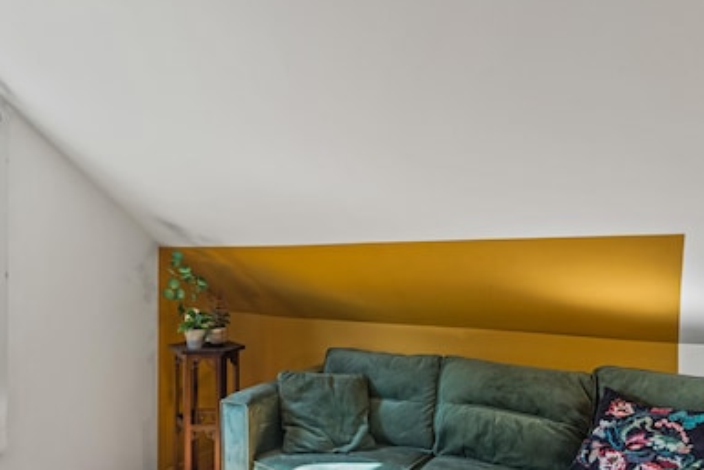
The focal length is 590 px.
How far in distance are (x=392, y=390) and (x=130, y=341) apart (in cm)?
138

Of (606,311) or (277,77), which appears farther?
(606,311)

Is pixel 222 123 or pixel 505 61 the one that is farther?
pixel 222 123

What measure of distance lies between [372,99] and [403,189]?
46 centimetres

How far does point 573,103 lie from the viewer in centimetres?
173

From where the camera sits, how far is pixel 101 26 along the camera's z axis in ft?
5.87

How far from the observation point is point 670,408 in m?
2.36

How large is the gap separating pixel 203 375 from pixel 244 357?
29cm

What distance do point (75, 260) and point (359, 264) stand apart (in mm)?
1338

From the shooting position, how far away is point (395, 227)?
8.16 ft

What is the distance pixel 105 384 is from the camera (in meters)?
2.79

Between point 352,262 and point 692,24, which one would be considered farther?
point 352,262

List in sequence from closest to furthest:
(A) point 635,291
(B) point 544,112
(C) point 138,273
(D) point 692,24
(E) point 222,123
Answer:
(D) point 692,24 → (B) point 544,112 → (E) point 222,123 → (A) point 635,291 → (C) point 138,273

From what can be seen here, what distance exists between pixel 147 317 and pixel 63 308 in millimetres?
575

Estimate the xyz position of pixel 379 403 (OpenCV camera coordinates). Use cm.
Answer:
(13, 82, 287)

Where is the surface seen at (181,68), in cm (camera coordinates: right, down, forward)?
(-55, -54, 189)

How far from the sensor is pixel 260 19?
1.67 metres

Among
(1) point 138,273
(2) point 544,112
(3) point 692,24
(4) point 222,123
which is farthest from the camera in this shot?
(1) point 138,273

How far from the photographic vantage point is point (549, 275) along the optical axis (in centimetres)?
253

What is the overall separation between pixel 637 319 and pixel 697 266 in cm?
46

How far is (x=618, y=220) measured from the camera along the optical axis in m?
2.16

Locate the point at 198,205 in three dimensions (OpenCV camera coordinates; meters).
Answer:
(-0.71, -0.13, 2.66)

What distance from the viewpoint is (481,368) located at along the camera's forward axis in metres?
2.79
